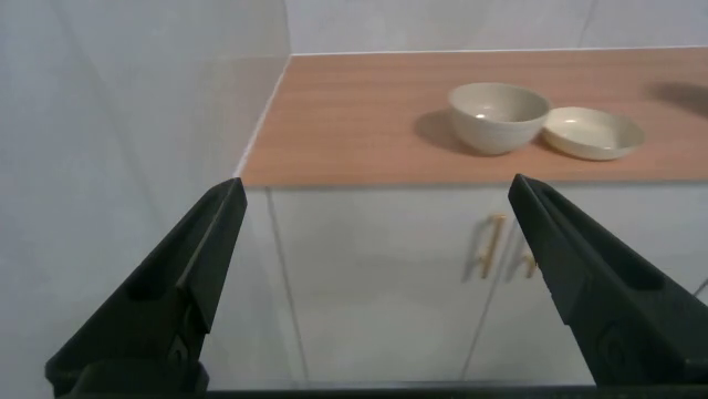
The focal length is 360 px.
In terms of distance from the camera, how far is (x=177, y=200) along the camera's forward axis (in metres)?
0.339

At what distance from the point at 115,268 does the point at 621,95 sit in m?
0.900

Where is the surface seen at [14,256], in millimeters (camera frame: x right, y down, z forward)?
(-176, 27, 183)

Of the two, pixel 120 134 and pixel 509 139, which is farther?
pixel 509 139

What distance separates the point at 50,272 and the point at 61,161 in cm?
6.5

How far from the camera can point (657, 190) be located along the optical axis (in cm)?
52.7

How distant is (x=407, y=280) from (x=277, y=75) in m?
0.464

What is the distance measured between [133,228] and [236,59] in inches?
11.52

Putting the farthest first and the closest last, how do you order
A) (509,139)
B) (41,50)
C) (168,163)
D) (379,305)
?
1. (379,305)
2. (509,139)
3. (168,163)
4. (41,50)

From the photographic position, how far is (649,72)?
840 mm

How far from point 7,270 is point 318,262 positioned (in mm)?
452

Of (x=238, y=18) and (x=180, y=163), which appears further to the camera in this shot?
(x=238, y=18)

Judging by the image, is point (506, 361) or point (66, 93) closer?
point (66, 93)

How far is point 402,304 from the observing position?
27.47 inches

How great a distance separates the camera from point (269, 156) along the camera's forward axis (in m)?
0.511

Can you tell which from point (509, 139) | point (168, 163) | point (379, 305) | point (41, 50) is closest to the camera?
point (41, 50)

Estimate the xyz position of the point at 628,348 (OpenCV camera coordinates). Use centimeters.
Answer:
(5.6, 2.9, 7.2)

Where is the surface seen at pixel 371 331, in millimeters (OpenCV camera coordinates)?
(37, 273, 767)

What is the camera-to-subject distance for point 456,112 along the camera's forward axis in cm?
50.2

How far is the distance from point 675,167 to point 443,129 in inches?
12.82

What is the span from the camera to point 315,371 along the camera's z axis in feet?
2.972

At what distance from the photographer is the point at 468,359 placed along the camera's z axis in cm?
86.7

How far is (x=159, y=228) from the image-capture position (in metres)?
0.310
